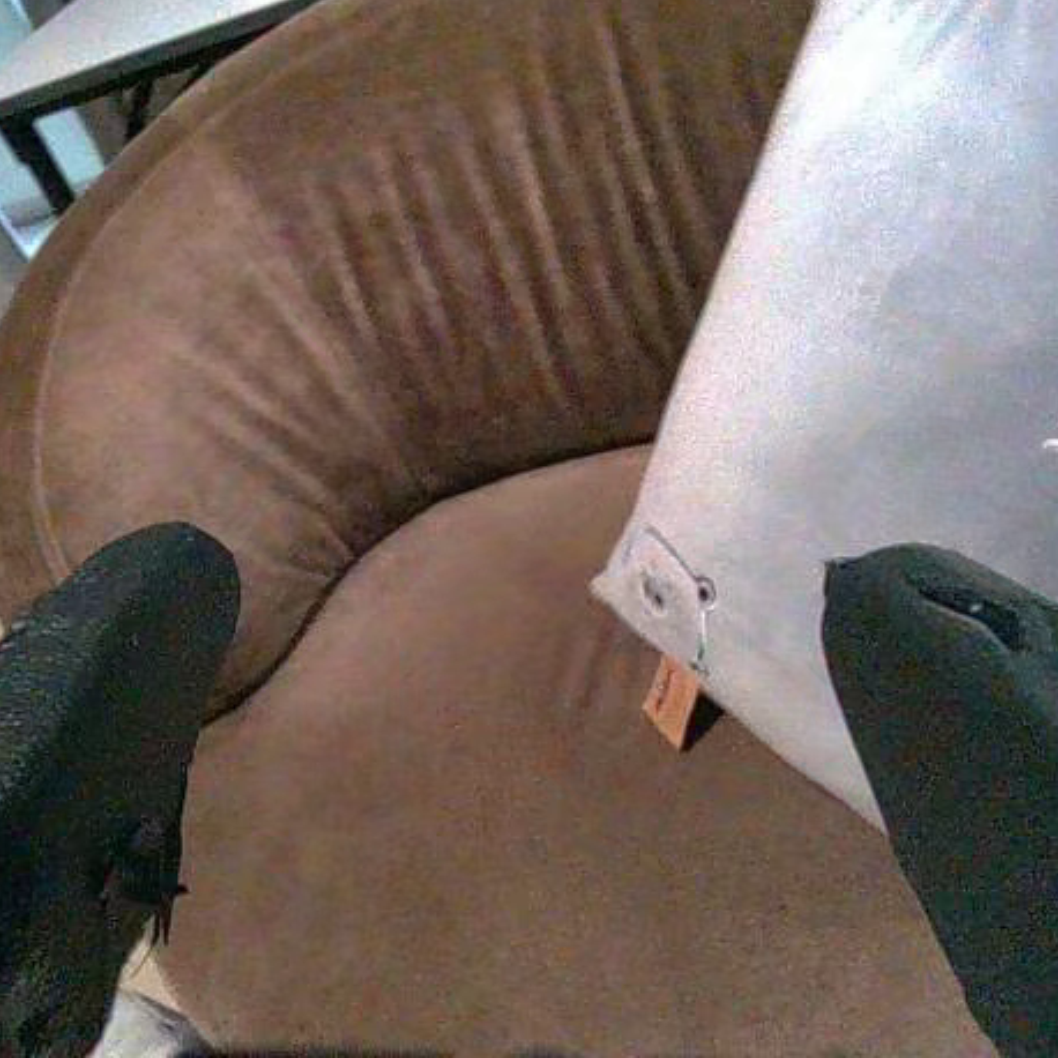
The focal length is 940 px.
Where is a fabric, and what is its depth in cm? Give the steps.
Position in the image: (398, 271)
Opposite edges: (254, 44), (525, 468)
Size in the image = √((525 - 254)² + (468 - 44)²) = 503 px
Physical size ≈ 39.0 cm
Depth = focal length · physical size / size in the image = 940 · 39.0 / 503 = 72.9 cm
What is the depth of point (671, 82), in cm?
62.9
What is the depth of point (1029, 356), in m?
0.349
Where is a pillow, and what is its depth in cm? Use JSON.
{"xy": [932, 354], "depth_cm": 37.0}
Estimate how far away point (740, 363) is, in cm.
44.4
